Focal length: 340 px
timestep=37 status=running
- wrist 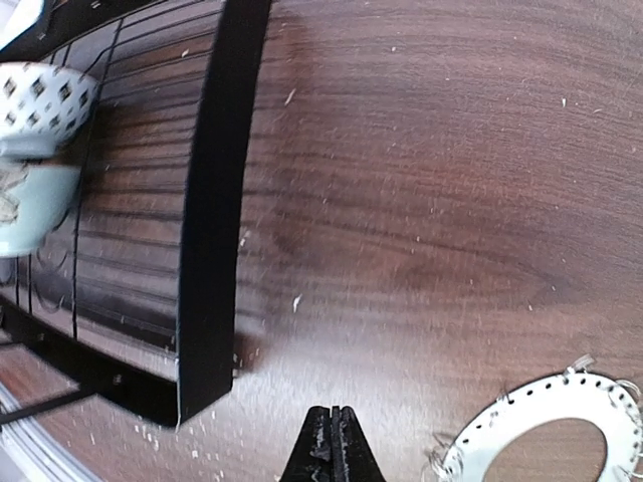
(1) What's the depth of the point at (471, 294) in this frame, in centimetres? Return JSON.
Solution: {"result_cm": 16.4}
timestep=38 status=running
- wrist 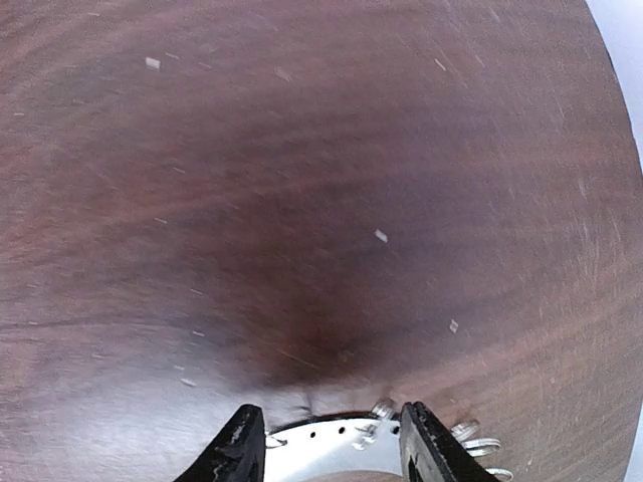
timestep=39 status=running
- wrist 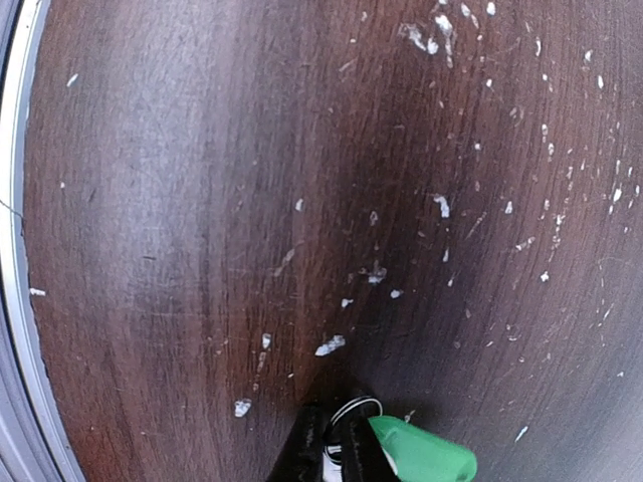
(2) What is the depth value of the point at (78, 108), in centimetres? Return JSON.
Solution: {"result_cm": 6.3}
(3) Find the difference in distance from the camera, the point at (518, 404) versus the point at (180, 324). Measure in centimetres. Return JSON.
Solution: {"result_cm": 2.7}
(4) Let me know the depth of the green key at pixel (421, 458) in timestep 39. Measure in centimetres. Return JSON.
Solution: {"result_cm": 8.5}
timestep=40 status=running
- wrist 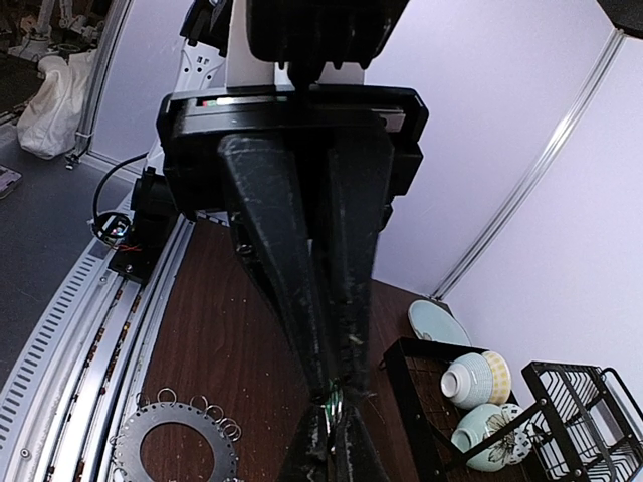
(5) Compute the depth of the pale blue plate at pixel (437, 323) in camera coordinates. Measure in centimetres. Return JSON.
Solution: {"result_cm": 78.2}
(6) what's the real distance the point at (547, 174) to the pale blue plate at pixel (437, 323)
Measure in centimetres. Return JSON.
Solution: {"result_cm": 48.1}
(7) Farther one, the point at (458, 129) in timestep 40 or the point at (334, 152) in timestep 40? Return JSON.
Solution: {"result": "point at (458, 129) in timestep 40"}
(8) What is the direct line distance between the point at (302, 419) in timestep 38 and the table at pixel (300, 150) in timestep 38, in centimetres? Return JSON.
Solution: {"result_cm": 10.2}
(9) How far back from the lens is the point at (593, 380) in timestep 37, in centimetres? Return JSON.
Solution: {"result_cm": 14.0}
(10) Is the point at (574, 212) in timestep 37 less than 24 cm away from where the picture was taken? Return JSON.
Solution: {"result": true}
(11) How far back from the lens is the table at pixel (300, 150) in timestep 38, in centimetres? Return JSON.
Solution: {"result_cm": 11.9}
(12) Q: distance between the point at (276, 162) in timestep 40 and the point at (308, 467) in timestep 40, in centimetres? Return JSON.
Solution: {"result_cm": 7.9}
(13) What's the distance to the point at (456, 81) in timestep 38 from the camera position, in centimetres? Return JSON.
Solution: {"result_cm": 12.6}
